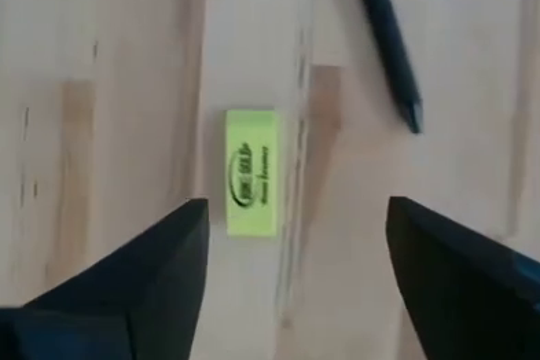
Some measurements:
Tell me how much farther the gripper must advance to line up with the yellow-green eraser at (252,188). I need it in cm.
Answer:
6.4
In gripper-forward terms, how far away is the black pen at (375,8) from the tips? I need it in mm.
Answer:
82
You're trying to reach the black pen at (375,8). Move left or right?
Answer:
right
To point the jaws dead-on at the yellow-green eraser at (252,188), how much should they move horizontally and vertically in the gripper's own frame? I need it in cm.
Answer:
left by 1.4; down by 2.5
